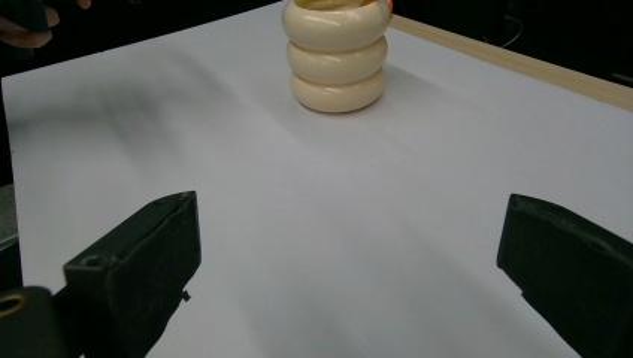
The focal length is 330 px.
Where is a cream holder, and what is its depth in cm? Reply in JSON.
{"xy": [335, 29], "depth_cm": 27.7}
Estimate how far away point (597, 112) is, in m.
0.312
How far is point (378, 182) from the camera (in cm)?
26.3
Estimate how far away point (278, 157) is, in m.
0.294
